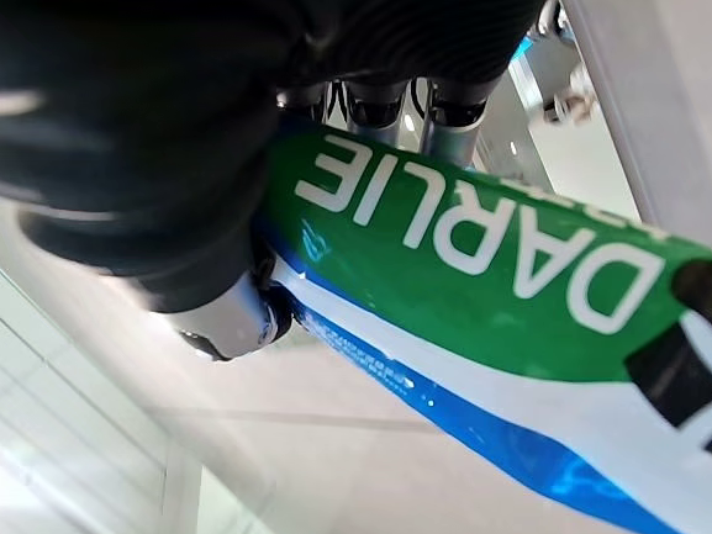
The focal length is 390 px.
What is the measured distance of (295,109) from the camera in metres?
0.104

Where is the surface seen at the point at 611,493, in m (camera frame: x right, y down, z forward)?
(0.043, 0.038, 0.066)

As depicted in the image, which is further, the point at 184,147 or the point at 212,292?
the point at 212,292

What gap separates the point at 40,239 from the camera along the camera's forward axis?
65 mm

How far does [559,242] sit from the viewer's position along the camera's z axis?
0.249 ft

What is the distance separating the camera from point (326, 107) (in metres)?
0.120

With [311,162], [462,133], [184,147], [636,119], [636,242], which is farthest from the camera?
[636,119]

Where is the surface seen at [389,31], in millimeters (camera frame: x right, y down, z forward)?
(6, -41, 71)

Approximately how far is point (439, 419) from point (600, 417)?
0.108 feet

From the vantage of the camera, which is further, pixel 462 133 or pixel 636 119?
pixel 636 119

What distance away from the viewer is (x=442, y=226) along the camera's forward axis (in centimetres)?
8.1

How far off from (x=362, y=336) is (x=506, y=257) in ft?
0.114

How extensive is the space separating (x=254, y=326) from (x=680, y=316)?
8.5 cm

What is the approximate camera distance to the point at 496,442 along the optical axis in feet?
0.250

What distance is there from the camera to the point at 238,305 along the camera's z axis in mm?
86

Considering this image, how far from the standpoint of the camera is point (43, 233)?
63 mm

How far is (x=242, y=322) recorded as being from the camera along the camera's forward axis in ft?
0.303

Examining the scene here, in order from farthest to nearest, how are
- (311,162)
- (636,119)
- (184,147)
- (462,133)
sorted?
(636,119)
(462,133)
(311,162)
(184,147)

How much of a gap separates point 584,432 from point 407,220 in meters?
0.049

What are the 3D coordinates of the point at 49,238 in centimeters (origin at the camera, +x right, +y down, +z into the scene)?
(-5.2, -0.5, 6.4)

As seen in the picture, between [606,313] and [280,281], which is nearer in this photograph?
[606,313]

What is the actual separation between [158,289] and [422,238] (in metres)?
0.053

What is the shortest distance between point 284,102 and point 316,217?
0.034 metres
